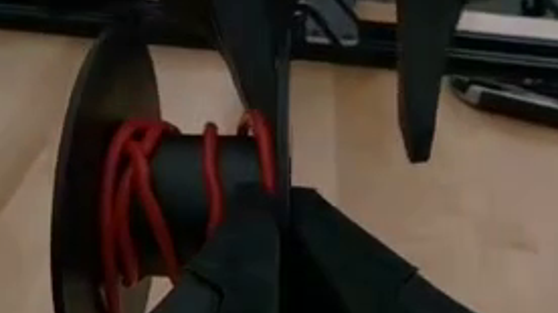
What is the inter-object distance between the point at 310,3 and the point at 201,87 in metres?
0.15

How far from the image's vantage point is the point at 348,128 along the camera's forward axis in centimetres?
54.2

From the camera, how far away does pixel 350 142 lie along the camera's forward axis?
1.721ft

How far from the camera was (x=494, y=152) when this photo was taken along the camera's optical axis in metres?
0.54

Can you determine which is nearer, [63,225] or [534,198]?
[63,225]

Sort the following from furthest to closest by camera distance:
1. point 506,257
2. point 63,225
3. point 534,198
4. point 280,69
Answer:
1. point 534,198
2. point 506,257
3. point 280,69
4. point 63,225

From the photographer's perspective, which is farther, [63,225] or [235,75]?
[235,75]

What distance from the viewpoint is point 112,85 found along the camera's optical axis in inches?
4.85

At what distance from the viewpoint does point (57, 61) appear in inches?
23.33

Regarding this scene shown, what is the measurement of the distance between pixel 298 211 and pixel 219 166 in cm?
3.0

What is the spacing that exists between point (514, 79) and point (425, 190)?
0.679 feet

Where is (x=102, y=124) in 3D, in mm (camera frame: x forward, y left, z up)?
(119, 33, 6)

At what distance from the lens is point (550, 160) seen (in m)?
0.53

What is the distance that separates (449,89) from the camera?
2.026ft

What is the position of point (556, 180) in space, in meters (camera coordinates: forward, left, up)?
(0.511, -0.204, -0.017)

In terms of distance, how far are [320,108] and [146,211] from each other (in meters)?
0.46

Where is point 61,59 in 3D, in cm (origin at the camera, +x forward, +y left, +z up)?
(59.7, 20.5, 9.1)

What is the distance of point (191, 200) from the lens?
0.12 metres

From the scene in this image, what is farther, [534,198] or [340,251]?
[534,198]

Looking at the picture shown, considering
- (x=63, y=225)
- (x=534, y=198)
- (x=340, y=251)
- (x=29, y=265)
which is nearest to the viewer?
(x=340, y=251)

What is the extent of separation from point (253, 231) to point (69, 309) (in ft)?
0.14

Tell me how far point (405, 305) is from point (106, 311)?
0.07 metres

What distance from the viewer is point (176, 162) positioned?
11.9 cm
